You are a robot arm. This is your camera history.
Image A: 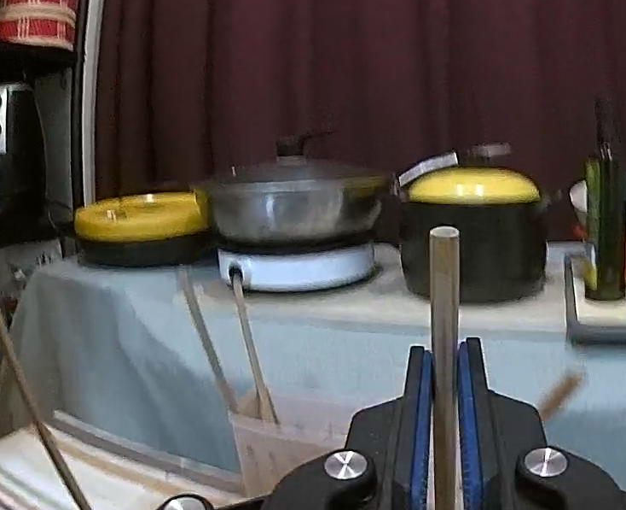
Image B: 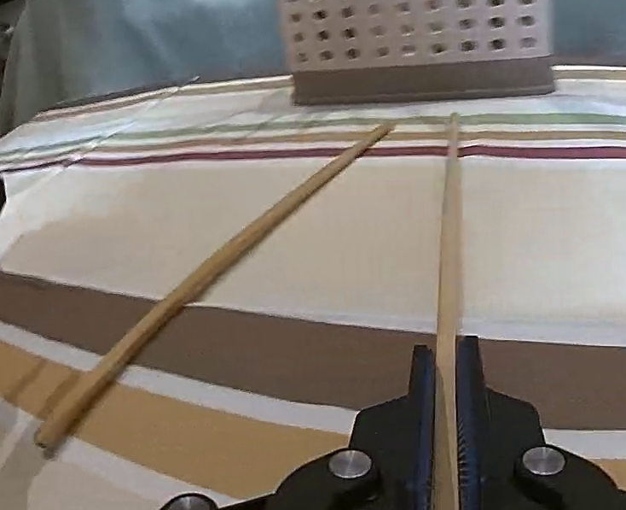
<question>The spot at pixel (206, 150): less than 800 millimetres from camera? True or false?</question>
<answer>True.</answer>
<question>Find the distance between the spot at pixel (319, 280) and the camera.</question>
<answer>Maybe 187 millimetres.</answer>
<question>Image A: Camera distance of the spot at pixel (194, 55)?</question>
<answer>Its depth is about 1231 millimetres.</answer>
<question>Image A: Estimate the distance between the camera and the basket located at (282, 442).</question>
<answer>Roughly 353 millimetres from the viewpoint.</answer>
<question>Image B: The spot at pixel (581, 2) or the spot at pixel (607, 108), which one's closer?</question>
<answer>The spot at pixel (607, 108), I think.</answer>
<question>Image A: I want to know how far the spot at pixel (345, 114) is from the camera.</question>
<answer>About 1122 millimetres.</answer>
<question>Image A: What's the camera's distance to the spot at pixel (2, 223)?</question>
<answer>The spot at pixel (2, 223) sits about 993 millimetres away.</answer>
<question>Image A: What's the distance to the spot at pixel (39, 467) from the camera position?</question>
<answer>The spot at pixel (39, 467) sits about 538 millimetres away.</answer>
